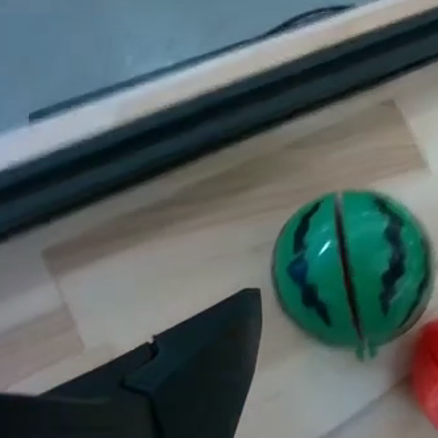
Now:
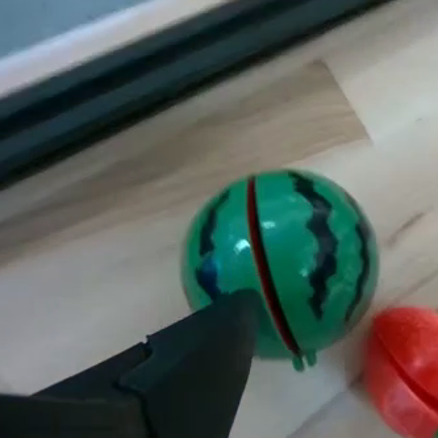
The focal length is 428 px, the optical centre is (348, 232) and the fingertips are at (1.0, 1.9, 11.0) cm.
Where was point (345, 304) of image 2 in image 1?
[405, 306]
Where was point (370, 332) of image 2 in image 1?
[419, 338]
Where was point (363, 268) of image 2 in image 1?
[424, 276]
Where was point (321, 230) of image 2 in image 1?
[394, 240]
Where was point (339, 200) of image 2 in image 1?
[407, 217]
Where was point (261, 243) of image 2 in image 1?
[344, 246]
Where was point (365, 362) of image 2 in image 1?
[412, 364]
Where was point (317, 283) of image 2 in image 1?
[388, 282]
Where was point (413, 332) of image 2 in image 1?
out of view
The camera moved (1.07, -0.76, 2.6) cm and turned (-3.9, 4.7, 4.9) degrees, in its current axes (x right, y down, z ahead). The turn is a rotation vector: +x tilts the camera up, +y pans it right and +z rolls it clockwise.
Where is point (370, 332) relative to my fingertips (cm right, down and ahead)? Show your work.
Same point in image 1: (419, 338)
Lens distortion: small
With the camera's turn undone = (419, 338) rotated by (3.9, -4.7, -4.9) degrees = (390, 302)
Parallax in y = 302 − 332 = -30 px
Pixels from centre = 302 − 232 = 70 px
Depth = (focal length × move down − pixels from centre × move ahead) ÷ parallax = (428 × (-0.76) − 70 × 2.6) ÷ (-30) = (-325.28 − 182) ÷ (-30) = -507.28 ÷ (-30) = 16.9 cm
Right of the camera = (x − centre x) × depth ÷ focal length = (370 − 348) × 16.9 ÷ 428 = 0.9 cm
Down from the camera = (y − centre y) × depth ÷ focal length = (332 − 232) × 16.9 ÷ 428 = 3.9 cm
Offset = (right, down, depth) − fingertips = (0.9, 3.9, 16.9) − (1.0, 1.9, 11.0) = (-0.1, 2.0, 5.9) cm
Would the fingertips close on that exact spot? no
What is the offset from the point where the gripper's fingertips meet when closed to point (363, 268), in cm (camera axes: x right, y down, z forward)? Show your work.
Same point in image 1: (424, 276)
Lens distortion: small
With the camera's turn undone = (424, 276) rotated by (3.9, -4.7, -4.9) degrees = (390, 241)
Parallax in x = 390 − 363 = 27 px
Pixels from centre = 390 − 348 = 42 px
Depth = (focal length × move right − pixels from centre × move ahead) ÷ parallax = (428 × 1.07 − 42 × 2.6) ÷ 27 = (457.96 − 109.2) ÷ 27 = 348.76 ÷ 27 = 12.9 cm
Right of the camera = (x − centre x) × depth ÷ focal length = (363 − 348) × 12.9 ÷ 428 = 0.5 cm
Down from the camera = (y − centre y) × depth ÷ focal length = (268 − 232) × 12.9 ÷ 428 = 1.1 cm
Offset = (right, down, depth) − fingertips = (0.5, 1.1, 12.9) − (1.0, 1.9, 11.0) = (-0.5, -0.8, 1.9) cm
Would the fingertips close on that exact spot? no
